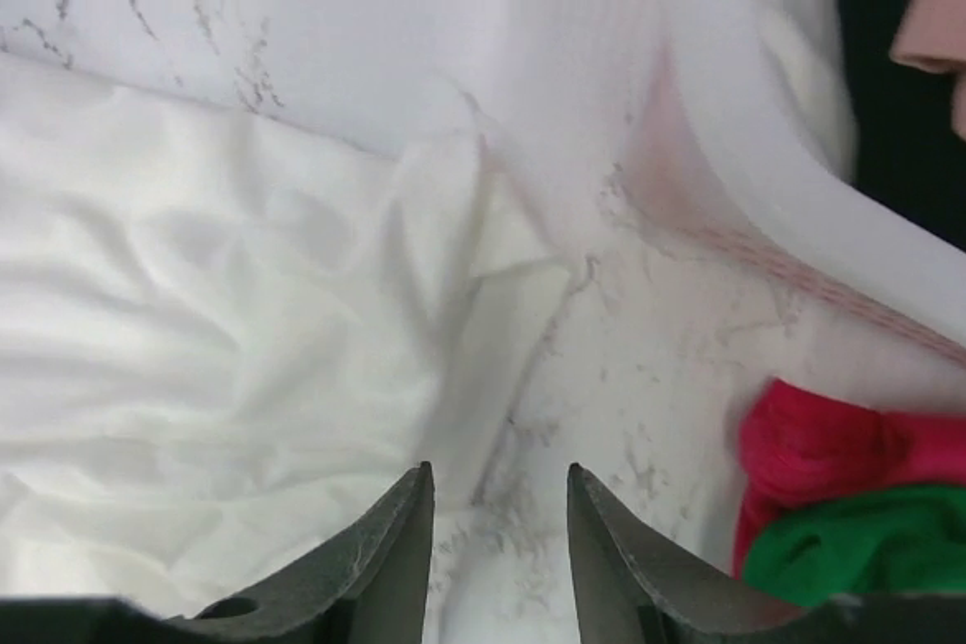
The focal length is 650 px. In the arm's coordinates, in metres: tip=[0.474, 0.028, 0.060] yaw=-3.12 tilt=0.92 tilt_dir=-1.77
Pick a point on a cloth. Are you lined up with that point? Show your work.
Cloth: pixel (894, 536)
Where the gripper would land if it went straight down: (464, 472)
Error right in the picture ≈ 0.114 m
Error up in the picture ≈ -0.018 m
Picture right, in the arm's axes = (cos(yaw), sin(yaw)) = (cos(-3.12), sin(-3.12)) = (-1.000, -0.022)
Picture up, in the arm's axes = (-sin(yaw), cos(yaw)) = (0.022, -1.000)
Move = error right × picture right + error up × picture up = 0.114 × (-1.000, -0.022) + (-0.018) × (0.022, -1.000) = (-0.114, 0.015) m
Goal = tip + move = (0.474, 0.028) + (-0.114, 0.015) = (0.360, 0.043) m
Distance to move = √((-0.114)² + 0.015²) = 0.115 m
Lined up (within 0.02 m)? 0.115 ≥ 0.02, so no
